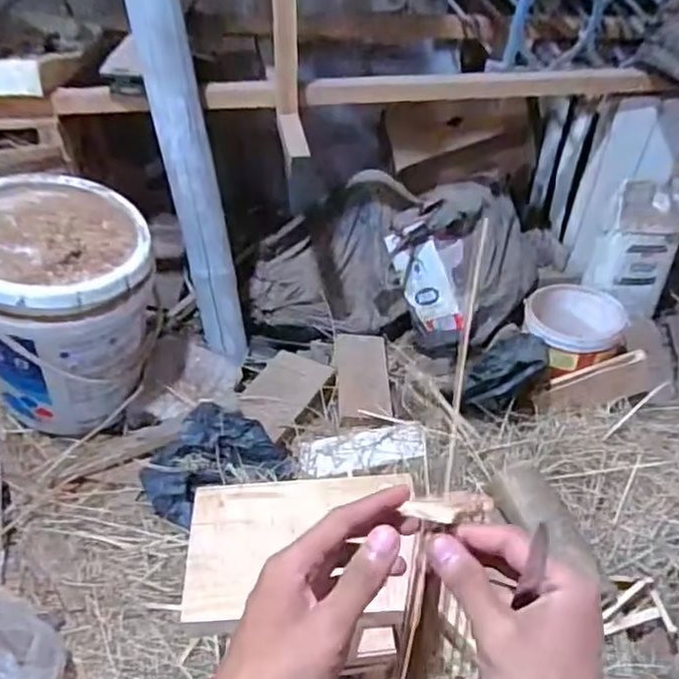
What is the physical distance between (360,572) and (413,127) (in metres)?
1.330

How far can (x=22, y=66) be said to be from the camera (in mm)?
1082

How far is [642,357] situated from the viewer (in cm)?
110.6

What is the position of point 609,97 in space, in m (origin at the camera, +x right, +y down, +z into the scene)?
(0.492, -0.419, 1.244)

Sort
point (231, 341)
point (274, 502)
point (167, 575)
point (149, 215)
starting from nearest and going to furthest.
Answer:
point (274, 502) → point (167, 575) → point (231, 341) → point (149, 215)

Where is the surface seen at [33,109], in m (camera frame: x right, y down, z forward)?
(-0.464, -0.333, 1.074)

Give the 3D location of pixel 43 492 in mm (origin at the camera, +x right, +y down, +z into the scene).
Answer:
(-475, 256, 1019)

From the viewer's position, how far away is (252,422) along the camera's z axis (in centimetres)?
107.7

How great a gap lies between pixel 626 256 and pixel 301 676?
1.255 meters

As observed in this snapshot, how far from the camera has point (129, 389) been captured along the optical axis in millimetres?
1142

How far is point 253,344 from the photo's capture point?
128.7 centimetres

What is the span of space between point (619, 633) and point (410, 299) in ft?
2.406

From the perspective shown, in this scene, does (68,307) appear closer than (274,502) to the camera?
No

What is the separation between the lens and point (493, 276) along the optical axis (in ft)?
4.318

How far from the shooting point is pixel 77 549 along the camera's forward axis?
93.4cm

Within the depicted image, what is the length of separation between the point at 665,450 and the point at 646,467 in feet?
0.217

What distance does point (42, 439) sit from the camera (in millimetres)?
1141

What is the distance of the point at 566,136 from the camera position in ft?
4.634

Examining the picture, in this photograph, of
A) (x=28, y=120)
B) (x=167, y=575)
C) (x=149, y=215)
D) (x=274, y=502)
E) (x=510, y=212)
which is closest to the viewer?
(x=274, y=502)

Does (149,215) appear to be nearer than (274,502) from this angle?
No

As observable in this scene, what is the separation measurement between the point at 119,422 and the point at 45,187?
0.396 meters

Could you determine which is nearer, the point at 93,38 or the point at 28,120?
the point at 28,120

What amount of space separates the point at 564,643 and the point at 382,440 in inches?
33.17
